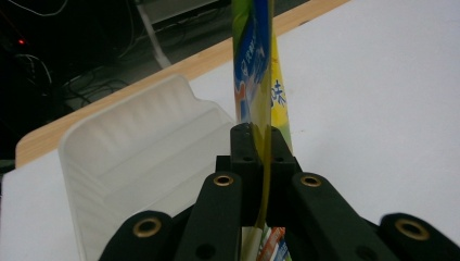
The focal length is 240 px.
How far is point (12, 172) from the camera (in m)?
0.31
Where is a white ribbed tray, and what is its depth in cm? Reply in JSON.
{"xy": [139, 150], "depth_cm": 25.3}
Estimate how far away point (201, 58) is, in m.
0.44
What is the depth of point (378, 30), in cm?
38.4
